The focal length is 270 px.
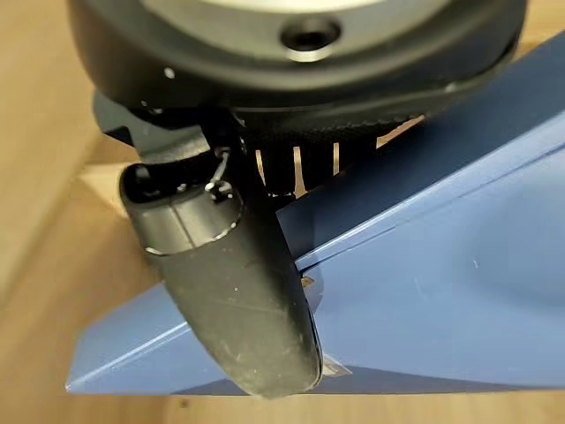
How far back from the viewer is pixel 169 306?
0.455 feet

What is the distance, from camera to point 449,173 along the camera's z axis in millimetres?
84

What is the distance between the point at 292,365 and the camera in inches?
3.22

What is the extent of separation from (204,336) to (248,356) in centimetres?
1.4

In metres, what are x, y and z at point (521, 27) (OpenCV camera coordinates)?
(0.044, -0.035, 0.048)

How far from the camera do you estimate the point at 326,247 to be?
96 mm

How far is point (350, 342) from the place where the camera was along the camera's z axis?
136mm

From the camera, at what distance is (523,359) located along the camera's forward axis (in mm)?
155

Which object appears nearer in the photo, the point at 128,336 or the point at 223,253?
the point at 223,253

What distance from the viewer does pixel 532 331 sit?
0.445ft

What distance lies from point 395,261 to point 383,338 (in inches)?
2.23

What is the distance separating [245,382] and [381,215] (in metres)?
0.069

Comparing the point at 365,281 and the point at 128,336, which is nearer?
the point at 365,281

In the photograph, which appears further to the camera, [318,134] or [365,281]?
[365,281]

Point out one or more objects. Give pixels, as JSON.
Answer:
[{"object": "folder", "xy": [459, 291]}]

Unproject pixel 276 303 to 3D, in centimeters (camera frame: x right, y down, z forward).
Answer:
(-0.1, 2.3, 7.2)

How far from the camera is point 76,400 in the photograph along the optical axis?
0.272 metres

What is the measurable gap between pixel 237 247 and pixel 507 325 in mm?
146
